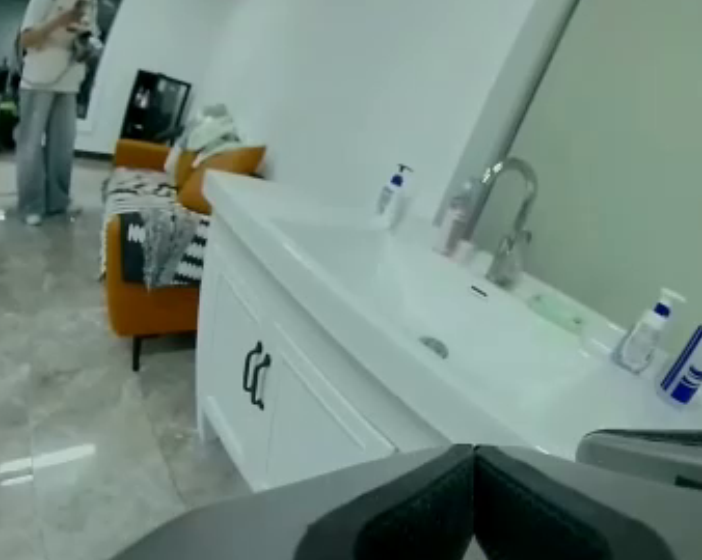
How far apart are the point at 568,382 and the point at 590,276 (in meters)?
0.42

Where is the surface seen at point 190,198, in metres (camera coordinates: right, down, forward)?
(-0.824, -0.403, 1.616)

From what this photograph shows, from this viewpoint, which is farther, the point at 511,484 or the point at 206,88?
the point at 206,88

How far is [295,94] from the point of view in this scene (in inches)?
56.00

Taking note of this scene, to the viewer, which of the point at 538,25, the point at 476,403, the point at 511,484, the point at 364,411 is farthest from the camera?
the point at 538,25

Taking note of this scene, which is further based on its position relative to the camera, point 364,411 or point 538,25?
point 538,25

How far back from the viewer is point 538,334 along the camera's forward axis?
49.5 cm

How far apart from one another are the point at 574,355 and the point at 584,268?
1.126ft

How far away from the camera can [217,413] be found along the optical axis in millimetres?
801

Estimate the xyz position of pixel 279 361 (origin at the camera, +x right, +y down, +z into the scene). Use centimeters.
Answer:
(-11.6, 12.7, 51.1)

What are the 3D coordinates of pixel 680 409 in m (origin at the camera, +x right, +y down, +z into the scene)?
(0.491, 0.212, 0.284)

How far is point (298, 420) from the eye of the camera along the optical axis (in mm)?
488

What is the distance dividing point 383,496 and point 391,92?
1.12 meters

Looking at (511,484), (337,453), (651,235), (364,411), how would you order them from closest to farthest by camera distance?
1. (511,484)
2. (364,411)
3. (337,453)
4. (651,235)

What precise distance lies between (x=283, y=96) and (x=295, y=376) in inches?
58.79

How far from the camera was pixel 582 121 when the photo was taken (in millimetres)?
644

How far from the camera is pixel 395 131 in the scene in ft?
3.08

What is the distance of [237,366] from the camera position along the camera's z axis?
65.1cm

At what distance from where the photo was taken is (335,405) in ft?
1.34

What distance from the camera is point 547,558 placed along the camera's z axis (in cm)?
4.8

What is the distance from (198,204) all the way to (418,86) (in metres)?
1.17

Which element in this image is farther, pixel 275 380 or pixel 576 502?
pixel 275 380

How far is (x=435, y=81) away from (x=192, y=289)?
1.01 m
